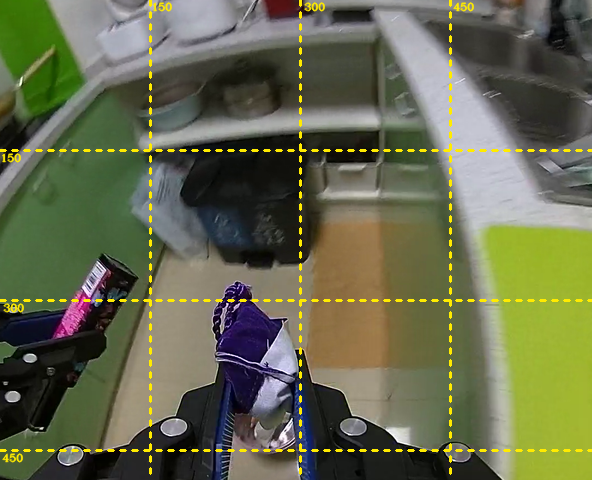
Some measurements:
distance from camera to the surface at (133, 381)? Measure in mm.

1057

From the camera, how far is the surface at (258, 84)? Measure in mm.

1141

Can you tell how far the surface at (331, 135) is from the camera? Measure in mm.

1372

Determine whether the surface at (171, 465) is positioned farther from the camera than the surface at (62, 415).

No.

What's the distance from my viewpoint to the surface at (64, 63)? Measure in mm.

904

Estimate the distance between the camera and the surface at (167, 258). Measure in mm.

1415

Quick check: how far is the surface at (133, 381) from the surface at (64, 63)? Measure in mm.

1220

